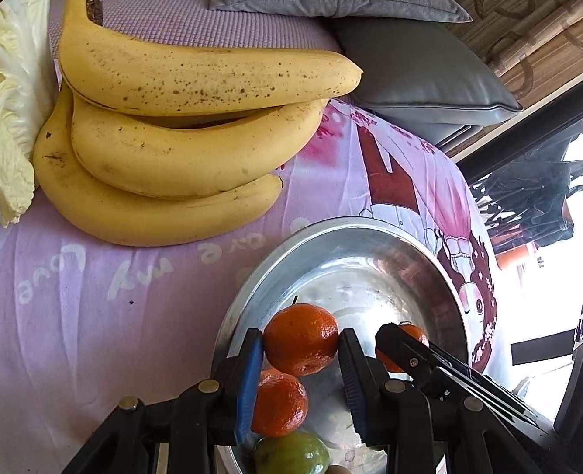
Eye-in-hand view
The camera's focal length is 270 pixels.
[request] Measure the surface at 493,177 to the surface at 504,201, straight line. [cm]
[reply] 11 cm
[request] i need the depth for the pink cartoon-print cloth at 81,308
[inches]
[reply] 5 in
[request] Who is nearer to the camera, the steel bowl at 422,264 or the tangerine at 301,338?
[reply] the tangerine
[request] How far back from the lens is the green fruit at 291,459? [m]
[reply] 0.11 m
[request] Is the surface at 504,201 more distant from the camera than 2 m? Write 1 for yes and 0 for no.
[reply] 0
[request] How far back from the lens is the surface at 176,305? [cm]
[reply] 15 cm
